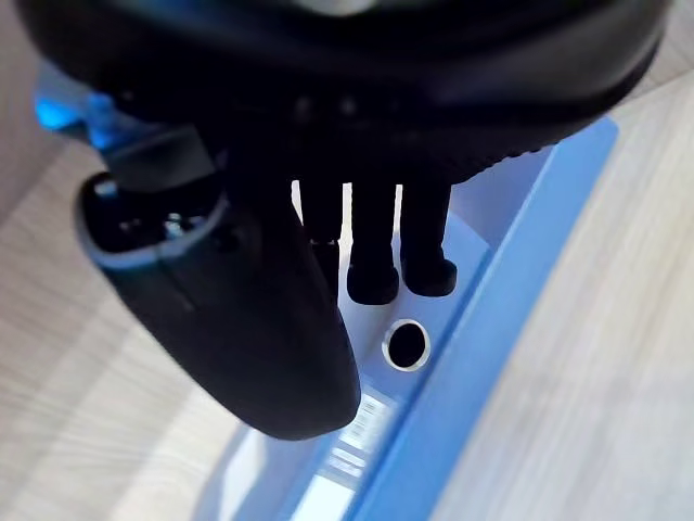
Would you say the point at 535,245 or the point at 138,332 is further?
the point at 138,332

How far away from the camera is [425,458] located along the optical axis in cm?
14.1

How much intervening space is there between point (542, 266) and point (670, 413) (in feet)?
0.23

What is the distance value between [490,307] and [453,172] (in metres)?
0.10

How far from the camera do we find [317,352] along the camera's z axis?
0.230 feet

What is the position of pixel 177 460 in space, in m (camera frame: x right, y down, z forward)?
(-0.177, 0.196, 0.326)

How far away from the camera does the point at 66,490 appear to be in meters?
0.30

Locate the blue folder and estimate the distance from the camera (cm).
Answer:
[492,316], 15.2 cm

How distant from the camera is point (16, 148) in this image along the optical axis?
29.8 centimetres

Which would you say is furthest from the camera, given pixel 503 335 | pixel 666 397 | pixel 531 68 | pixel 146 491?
pixel 146 491

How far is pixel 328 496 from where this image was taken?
0.438 ft

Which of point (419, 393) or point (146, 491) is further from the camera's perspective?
point (146, 491)

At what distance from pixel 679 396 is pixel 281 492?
0.16m

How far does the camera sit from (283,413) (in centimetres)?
7.6

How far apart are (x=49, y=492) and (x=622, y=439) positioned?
452mm

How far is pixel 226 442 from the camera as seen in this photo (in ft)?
1.11

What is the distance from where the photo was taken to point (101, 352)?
32.4cm

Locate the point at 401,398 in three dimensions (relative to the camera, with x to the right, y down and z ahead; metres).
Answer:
(0.021, 0.058, 0.141)
